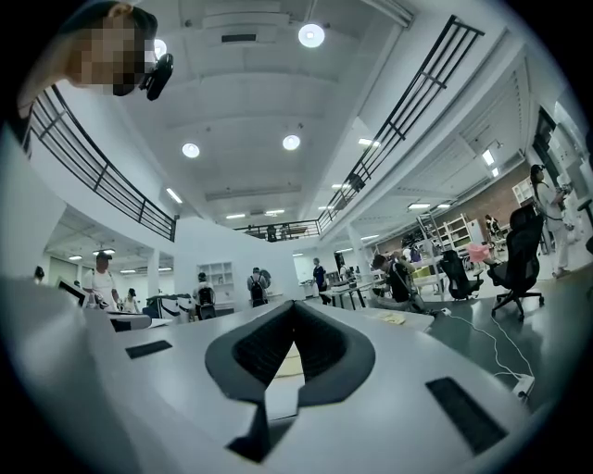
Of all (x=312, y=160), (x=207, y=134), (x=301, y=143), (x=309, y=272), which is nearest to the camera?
(x=207, y=134)

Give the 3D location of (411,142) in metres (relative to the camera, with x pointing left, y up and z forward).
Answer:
(-1.974, 1.569, 1.729)

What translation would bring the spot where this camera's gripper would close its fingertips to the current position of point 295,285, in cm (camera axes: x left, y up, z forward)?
(4.0, -157.8, 410.2)

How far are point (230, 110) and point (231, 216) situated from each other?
6.345 m

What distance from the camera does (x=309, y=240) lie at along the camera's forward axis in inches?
254.14

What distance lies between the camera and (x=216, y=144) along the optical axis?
4.212m

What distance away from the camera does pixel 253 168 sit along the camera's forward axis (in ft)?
18.786

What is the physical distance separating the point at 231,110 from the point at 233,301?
5.578m

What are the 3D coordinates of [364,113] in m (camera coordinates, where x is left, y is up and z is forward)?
(-1.846, 3.268, 2.875)

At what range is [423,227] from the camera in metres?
2.002

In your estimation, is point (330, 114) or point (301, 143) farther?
point (301, 143)

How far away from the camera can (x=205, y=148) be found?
419.7 centimetres

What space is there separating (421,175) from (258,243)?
16.207 ft

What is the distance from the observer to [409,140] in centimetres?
177.2

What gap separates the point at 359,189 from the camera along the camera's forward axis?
404.9cm

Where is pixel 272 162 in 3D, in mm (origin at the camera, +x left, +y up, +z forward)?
(1036, 3105, 5681)

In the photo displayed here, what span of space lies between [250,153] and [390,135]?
4.810 meters

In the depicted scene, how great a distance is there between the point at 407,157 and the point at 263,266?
447.2cm

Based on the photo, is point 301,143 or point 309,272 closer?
point 301,143

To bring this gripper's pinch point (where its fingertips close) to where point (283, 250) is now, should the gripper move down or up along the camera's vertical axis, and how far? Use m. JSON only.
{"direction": "down", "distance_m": 0.510}

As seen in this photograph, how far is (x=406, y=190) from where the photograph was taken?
10.160 ft

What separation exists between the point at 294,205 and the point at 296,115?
226.02 inches

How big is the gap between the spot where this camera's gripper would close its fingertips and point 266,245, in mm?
4507

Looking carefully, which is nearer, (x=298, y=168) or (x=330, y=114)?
(x=330, y=114)

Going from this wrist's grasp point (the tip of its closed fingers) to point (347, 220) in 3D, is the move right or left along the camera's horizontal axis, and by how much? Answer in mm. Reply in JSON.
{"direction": "right", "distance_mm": 1604}

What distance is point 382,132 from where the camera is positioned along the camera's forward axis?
8.228 ft

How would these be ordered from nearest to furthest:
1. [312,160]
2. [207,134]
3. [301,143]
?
1. [207,134]
2. [301,143]
3. [312,160]
